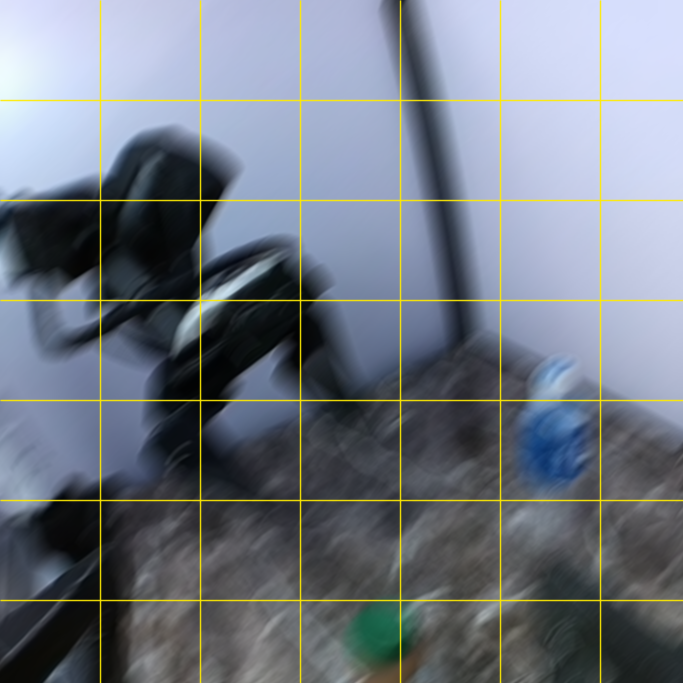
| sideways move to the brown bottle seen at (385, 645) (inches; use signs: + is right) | +1.3 |
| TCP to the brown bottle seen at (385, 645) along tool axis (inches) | 3.5 |
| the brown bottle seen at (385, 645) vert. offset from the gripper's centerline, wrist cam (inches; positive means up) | -7.3 |
